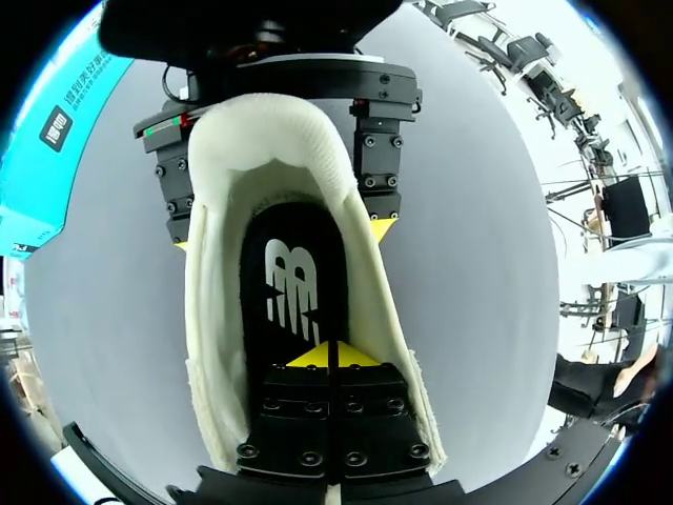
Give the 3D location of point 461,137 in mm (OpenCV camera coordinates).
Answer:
(145, -139, 198)

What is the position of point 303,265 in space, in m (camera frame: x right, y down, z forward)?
(-0.016, 0.004, 0.115)

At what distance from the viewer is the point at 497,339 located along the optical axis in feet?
0.578

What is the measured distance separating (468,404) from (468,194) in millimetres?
220

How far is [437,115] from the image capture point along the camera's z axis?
19.7 centimetres

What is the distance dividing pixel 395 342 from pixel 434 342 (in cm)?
11.1

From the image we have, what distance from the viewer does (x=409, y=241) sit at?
0.171m

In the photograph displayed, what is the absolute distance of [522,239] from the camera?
196 mm

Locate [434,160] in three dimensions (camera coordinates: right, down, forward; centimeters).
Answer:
(9.7, -9.5, 18.6)

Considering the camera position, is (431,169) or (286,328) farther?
(431,169)

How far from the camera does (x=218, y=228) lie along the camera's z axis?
0.074m

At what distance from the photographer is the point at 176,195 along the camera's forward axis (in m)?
0.088

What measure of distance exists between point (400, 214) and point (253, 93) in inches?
5.52

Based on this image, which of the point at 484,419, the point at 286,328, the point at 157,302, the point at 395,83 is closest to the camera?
the point at 395,83

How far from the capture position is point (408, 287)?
16.7cm

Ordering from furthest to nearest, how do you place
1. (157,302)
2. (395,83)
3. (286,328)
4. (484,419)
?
(484,419)
(157,302)
(286,328)
(395,83)

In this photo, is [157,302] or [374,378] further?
[157,302]

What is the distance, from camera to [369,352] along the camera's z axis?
0.094 meters

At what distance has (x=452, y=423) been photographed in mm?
159

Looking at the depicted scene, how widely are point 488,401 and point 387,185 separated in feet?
0.844

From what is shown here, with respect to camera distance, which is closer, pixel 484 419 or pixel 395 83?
pixel 395 83

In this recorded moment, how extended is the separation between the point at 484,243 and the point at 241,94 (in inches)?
8.90

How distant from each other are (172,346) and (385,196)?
188 millimetres
